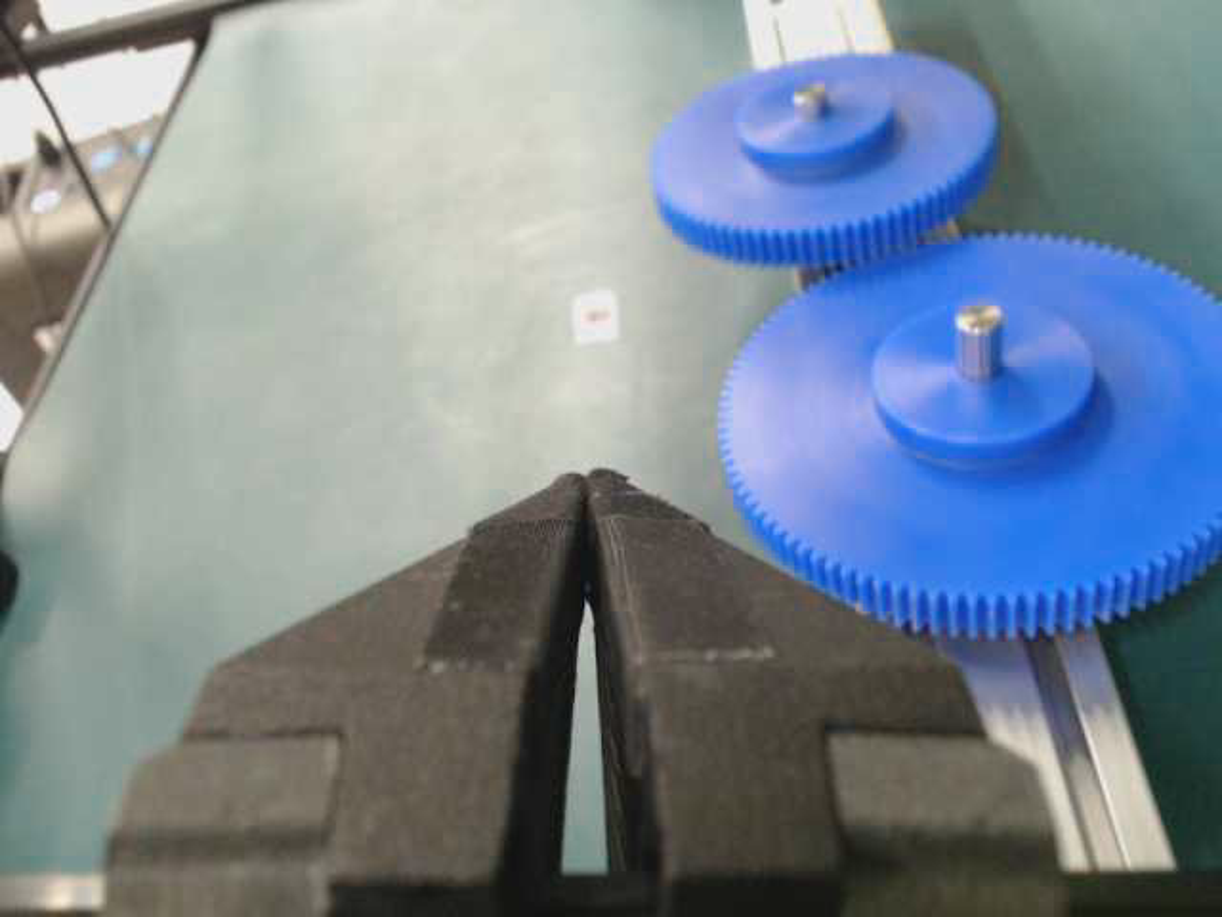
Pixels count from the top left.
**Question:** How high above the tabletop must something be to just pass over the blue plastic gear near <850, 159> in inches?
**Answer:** Its top is 3.0 inches up.

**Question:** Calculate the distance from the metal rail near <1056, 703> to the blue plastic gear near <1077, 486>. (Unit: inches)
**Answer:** About 2.2 inches apart.

